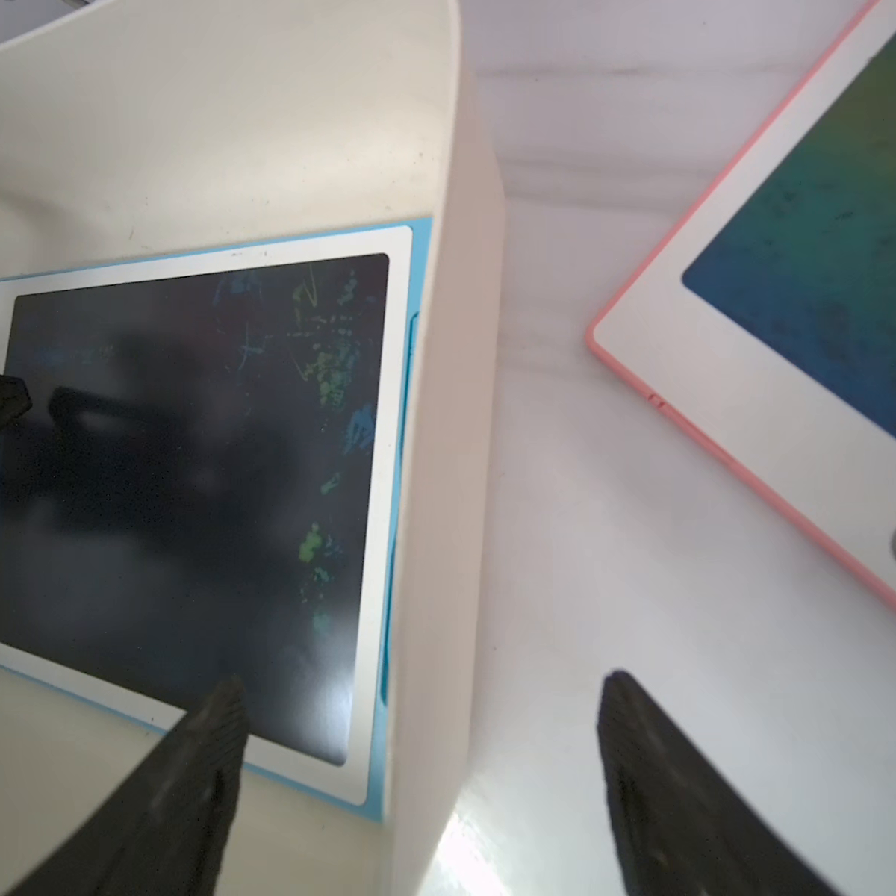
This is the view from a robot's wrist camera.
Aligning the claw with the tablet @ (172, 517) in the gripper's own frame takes 10.2 centimetres left and 3.4 centimetres down.
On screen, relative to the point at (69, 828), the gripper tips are higher.
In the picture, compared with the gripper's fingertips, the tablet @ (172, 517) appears higher.
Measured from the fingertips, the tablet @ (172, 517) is 15.0 centimetres away.
